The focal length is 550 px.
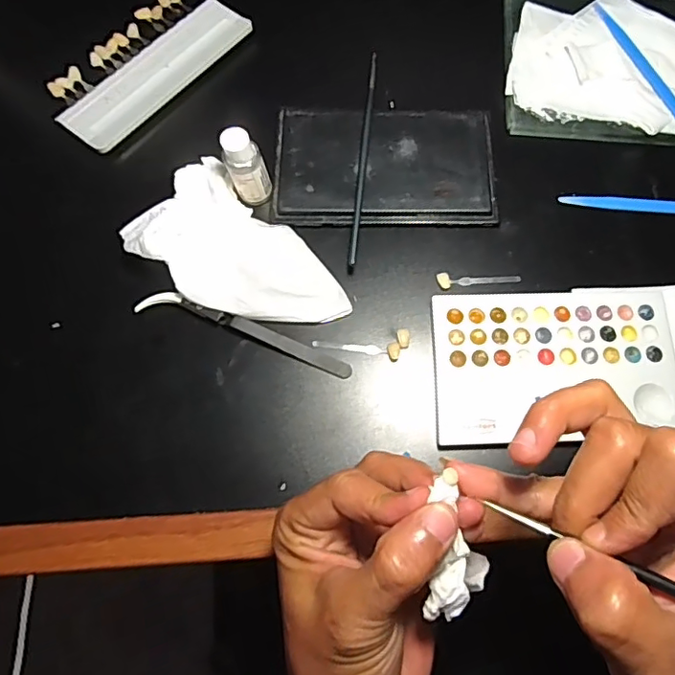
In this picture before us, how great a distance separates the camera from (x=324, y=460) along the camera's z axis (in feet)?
1.10

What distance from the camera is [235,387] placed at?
351 millimetres

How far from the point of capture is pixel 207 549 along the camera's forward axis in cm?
32.5

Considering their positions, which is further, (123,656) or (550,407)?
(123,656)

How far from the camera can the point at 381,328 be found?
0.35 metres

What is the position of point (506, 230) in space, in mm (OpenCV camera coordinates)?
(117, -75, 361)

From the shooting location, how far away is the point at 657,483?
0.562 feet

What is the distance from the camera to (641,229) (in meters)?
0.35

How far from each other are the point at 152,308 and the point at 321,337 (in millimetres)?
105

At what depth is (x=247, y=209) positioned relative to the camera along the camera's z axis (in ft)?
1.24

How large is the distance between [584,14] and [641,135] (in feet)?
0.37

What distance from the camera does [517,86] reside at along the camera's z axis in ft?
1.24

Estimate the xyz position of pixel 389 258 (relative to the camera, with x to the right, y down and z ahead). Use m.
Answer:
(0.036, -0.055, 0.366)

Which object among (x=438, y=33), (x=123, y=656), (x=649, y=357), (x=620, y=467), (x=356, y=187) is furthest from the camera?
(x=123, y=656)

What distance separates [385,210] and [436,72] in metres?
0.28

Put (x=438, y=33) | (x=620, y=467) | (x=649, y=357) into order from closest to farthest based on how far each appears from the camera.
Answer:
(x=620, y=467) → (x=649, y=357) → (x=438, y=33)

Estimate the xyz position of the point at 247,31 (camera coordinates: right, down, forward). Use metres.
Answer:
(-0.068, -0.238, 0.418)

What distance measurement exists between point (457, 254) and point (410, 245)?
0.03m

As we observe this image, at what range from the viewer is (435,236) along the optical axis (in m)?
0.36

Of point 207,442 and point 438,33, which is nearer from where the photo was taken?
point 207,442

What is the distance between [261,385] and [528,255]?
19.4 cm

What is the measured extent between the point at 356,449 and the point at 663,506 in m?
0.19

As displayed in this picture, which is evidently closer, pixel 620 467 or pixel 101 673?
pixel 620 467
